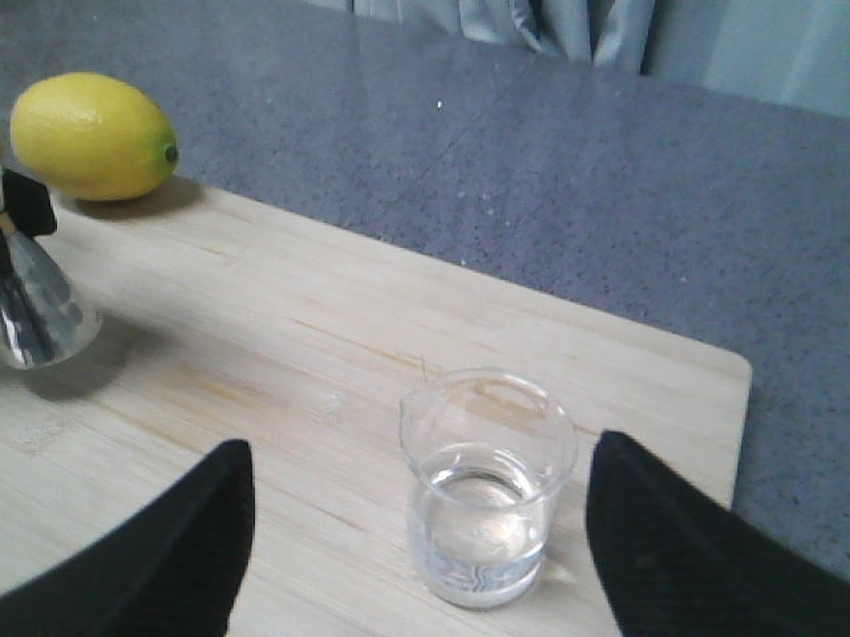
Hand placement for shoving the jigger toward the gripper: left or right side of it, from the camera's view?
Left.
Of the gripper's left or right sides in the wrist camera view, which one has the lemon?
Left.
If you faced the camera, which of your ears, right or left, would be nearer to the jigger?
Right.
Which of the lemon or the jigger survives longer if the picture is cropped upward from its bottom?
The lemon.
